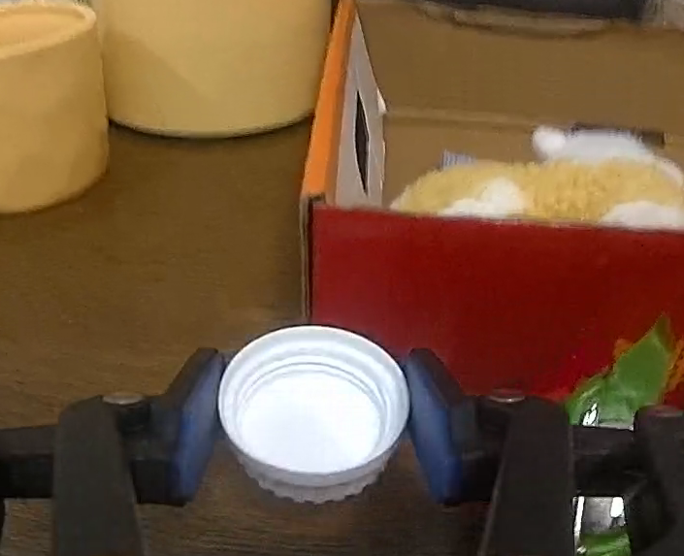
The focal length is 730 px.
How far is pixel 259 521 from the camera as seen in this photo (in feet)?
0.602

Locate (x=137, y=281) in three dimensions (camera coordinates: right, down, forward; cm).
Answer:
(-7.8, 0.2, 26.8)

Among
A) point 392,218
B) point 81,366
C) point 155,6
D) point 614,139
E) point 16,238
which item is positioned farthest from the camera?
point 155,6

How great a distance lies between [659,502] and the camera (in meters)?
0.080

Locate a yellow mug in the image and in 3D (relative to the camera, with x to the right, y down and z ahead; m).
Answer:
[0,114], at (-0.143, -0.066, 0.274)

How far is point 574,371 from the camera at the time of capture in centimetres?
20.3

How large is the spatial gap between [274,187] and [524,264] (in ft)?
0.568

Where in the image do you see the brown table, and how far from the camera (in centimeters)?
[11, 316], 24.6 centimeters

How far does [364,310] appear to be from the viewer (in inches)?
7.62

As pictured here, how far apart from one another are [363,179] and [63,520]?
0.206m

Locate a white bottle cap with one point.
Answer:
(312, 424)

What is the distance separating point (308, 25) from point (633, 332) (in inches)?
9.80

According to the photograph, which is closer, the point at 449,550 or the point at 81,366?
the point at 449,550

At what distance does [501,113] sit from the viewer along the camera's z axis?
0.393 metres

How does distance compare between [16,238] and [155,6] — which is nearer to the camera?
[16,238]

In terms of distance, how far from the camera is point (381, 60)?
37.7cm

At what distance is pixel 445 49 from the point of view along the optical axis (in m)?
0.372

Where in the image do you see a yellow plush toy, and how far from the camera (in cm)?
(544, 190), 20.7 cm

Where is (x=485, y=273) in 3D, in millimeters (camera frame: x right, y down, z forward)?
(37, -1, 183)

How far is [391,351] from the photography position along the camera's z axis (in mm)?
202

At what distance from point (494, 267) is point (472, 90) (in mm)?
229
